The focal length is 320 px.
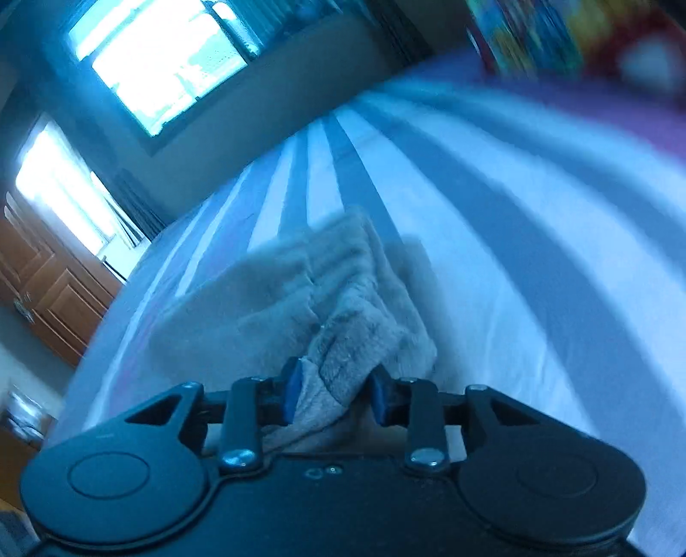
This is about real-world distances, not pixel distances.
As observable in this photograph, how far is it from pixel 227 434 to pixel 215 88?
6.736ft

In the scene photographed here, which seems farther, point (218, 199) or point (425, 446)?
point (218, 199)

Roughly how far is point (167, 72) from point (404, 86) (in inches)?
69.08

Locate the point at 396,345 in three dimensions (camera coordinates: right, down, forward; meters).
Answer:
(0.027, 0.022, 0.137)

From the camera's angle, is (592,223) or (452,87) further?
(452,87)

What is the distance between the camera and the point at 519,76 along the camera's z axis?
45.5cm

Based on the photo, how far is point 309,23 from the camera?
1464mm

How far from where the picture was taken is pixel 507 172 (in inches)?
10.72

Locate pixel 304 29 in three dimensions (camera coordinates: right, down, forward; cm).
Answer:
(-17.9, -157.4, 141.0)

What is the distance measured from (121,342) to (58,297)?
191.3 cm

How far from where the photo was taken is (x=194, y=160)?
5.669 ft

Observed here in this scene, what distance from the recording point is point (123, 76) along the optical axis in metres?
1.475

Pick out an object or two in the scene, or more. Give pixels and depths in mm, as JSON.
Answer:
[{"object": "pants", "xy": [343, 342], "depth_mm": 135}]

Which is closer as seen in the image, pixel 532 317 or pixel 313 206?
pixel 532 317

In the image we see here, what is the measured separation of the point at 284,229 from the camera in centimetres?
47.4

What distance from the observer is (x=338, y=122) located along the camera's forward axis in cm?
88.1

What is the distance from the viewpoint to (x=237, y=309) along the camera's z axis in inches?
8.41

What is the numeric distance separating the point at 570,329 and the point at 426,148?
345 millimetres
